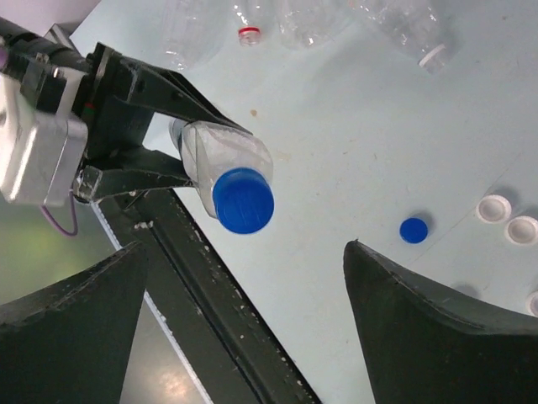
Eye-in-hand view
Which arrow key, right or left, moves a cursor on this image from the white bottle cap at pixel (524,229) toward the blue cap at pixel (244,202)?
left
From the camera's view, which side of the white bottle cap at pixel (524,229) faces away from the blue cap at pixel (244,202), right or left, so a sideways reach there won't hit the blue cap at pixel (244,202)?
right
